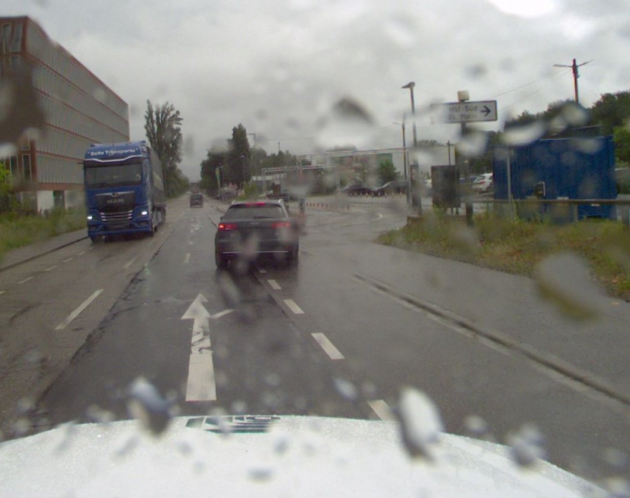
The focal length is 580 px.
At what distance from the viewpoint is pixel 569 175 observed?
16666 mm

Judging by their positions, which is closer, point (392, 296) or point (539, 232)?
point (392, 296)

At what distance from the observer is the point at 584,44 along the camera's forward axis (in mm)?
13601

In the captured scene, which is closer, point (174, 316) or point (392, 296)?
point (174, 316)

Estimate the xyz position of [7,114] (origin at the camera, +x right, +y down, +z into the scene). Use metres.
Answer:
(-32.45, -13.87, 55.62)

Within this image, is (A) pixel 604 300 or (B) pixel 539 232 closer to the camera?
(A) pixel 604 300

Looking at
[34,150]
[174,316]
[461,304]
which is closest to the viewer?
[174,316]

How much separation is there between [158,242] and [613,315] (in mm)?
15369

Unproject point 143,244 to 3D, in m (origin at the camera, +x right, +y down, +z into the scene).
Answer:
(-5.88, -0.16, 18.88)

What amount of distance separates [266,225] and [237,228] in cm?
56

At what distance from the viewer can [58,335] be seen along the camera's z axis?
249 inches

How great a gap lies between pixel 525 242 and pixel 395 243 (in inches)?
164

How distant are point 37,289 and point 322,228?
1516 centimetres

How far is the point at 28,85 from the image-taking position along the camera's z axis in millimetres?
55591

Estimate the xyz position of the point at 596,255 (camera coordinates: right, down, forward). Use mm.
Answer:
(4126, 50, 9505)

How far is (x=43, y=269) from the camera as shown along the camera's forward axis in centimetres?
1344

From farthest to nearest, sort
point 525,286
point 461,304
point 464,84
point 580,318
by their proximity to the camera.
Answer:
point 464,84
point 525,286
point 461,304
point 580,318

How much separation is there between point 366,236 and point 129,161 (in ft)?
32.2

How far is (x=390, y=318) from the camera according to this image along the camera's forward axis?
7.10 m

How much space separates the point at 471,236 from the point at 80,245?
14459 millimetres

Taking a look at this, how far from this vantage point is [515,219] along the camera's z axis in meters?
14.0

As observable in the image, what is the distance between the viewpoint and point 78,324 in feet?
22.1

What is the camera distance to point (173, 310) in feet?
24.9
